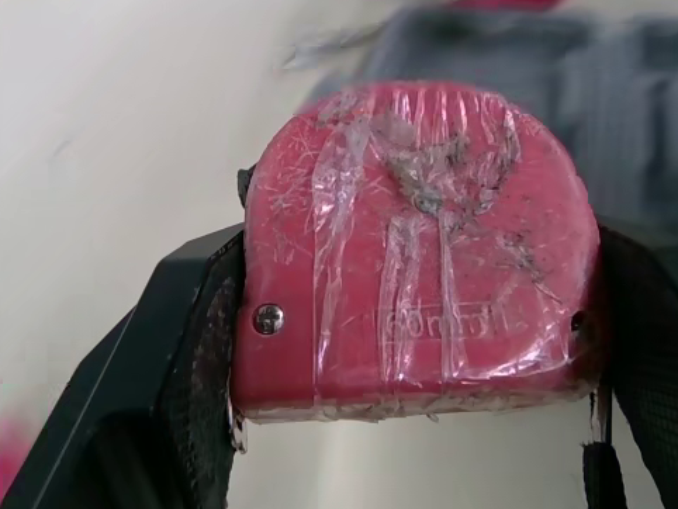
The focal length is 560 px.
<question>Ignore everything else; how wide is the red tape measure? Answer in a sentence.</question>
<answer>The red tape measure is roughly 0.05 m across.</answer>
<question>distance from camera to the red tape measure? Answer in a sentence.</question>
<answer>From where the picture was taken, the red tape measure is about 0.08 m away.</answer>
